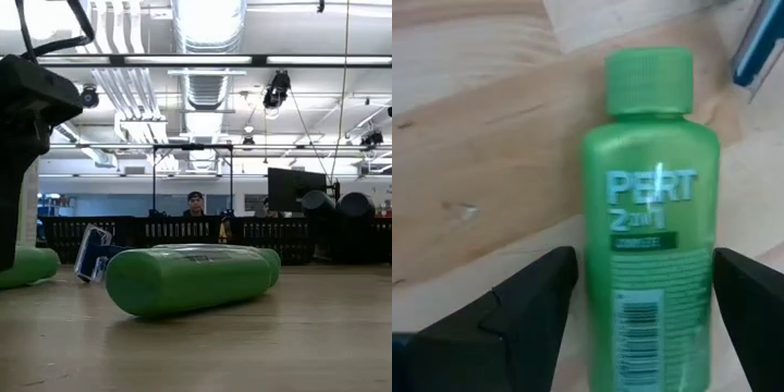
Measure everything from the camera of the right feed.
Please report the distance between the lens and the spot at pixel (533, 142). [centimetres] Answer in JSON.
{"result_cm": 9}
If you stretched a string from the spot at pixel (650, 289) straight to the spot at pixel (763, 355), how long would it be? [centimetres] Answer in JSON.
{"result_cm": 3}
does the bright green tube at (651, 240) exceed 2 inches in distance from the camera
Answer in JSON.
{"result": true}
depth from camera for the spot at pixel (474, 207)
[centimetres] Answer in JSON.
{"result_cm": 9}
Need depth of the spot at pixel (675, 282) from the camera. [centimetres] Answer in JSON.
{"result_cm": 8}
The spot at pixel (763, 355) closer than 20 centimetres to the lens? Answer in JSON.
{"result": true}
